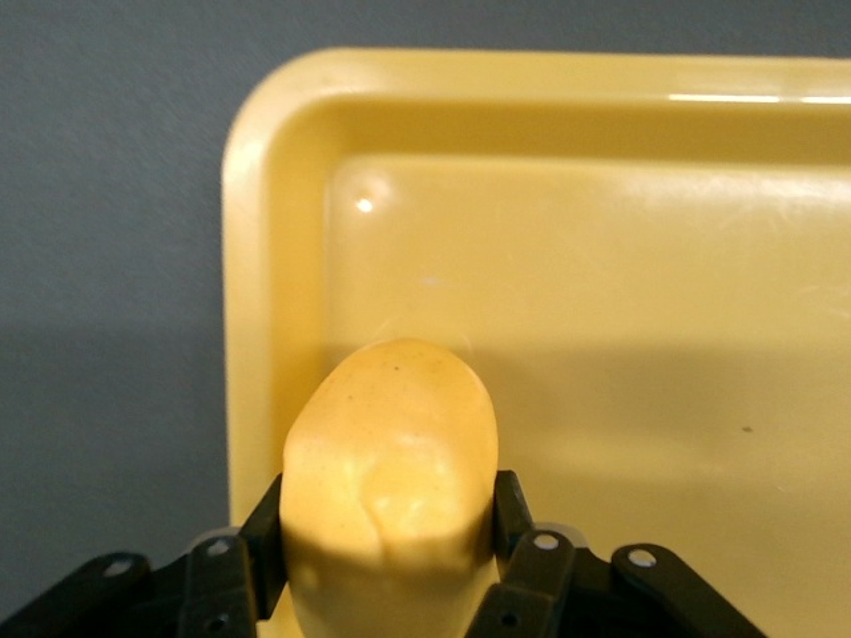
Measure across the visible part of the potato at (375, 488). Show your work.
Physical size: about 5.5 cm
Edges: (281, 488), (493, 488)
Apparent size = 493 - 281 = 212 px
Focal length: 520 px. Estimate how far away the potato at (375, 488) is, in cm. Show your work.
Depth = focal length * physical size / apparent size = 520 * 5.5 / 212 = 13.5 cm
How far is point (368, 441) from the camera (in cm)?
13.0
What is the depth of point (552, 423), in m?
0.19
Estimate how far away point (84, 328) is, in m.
0.19
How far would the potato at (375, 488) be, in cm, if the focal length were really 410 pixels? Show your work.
Depth = focal length * physical size / apparent size = 410 * 5.5 / 212 = 10.6 cm
